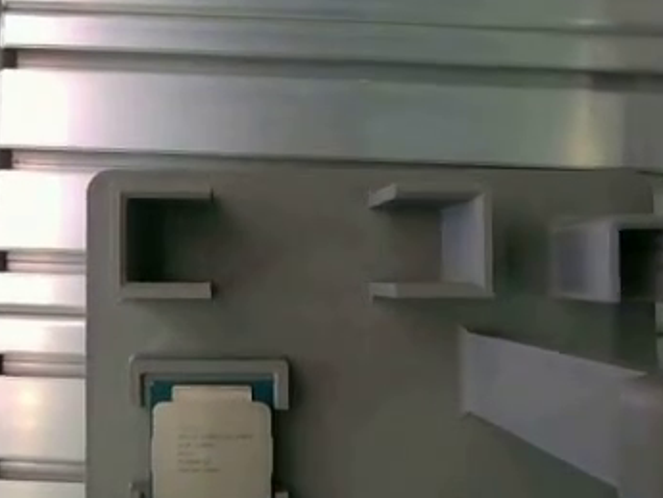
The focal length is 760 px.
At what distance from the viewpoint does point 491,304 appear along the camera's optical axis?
0.989ft

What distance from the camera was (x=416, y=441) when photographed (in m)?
0.296

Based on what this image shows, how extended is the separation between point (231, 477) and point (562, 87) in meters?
0.198

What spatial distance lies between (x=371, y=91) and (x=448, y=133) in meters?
0.034

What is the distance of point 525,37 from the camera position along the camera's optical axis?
0.312 meters

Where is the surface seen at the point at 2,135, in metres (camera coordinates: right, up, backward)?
(-0.128, 0.044, -0.281)

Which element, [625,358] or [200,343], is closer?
[200,343]

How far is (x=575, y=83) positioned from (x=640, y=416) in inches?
7.21

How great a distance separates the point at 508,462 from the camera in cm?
30.1

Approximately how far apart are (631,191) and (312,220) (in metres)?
0.125

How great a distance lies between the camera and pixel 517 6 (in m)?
0.312

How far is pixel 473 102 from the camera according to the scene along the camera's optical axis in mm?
308

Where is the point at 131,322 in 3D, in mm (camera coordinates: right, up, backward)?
(-75, -28, -280)

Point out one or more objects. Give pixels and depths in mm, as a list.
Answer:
- cpu (212, 458): 268 mm

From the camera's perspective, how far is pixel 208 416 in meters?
0.269

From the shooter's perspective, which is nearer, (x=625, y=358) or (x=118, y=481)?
(x=118, y=481)

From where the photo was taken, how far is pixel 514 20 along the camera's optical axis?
0.312m
